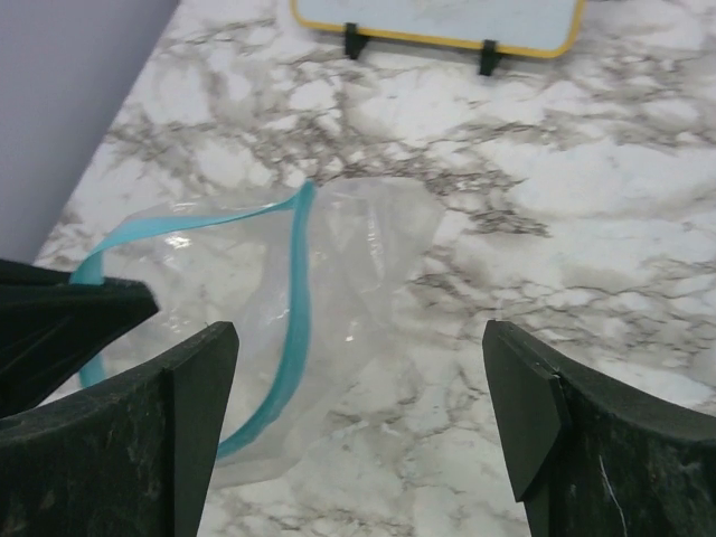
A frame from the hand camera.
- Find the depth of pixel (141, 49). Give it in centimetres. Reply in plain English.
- Around 67.4 cm.
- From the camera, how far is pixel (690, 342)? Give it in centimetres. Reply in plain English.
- Somewhere near 33.9 cm.
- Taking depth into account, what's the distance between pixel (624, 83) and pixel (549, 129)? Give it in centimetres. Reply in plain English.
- About 7.5 cm.
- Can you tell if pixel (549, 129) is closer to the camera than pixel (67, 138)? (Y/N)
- Y
